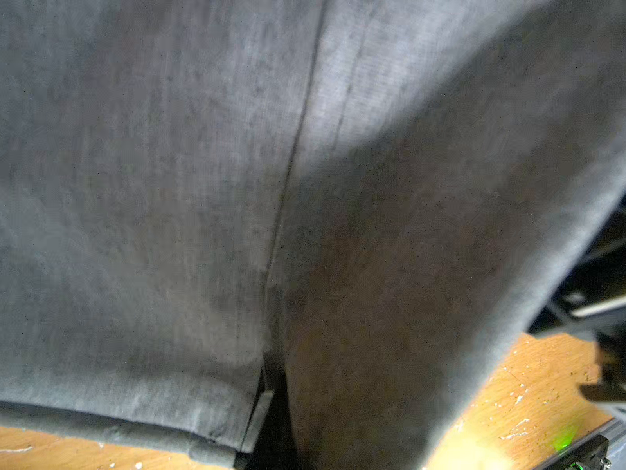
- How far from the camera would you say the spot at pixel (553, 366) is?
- ~37.1 cm.
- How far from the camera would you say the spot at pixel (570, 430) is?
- ~43.0 cm.
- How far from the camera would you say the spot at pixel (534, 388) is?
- ~36.2 cm.
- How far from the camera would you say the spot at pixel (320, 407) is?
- ~7.5 cm.
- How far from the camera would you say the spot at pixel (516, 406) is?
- ~35.2 cm.
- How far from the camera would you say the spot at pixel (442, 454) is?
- ~30.5 cm.
